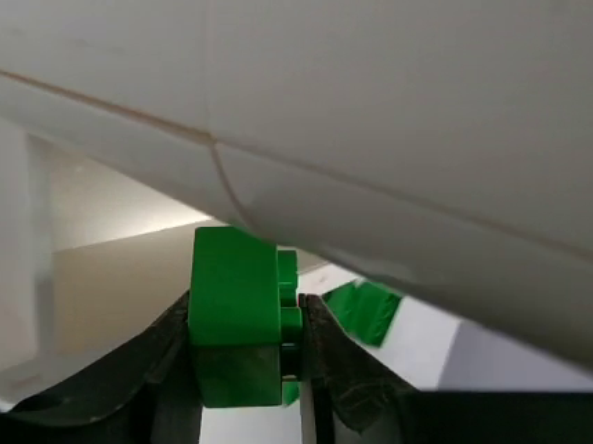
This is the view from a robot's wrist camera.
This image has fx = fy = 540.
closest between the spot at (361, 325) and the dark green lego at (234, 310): dark green lego at (234, 310)
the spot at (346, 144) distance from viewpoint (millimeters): 66
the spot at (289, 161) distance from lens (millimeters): 73
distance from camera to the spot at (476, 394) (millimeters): 34
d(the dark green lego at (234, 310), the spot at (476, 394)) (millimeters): 88
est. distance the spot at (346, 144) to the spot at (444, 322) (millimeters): 565
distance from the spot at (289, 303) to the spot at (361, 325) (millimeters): 290
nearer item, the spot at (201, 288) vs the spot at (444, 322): spot at (201, 288)
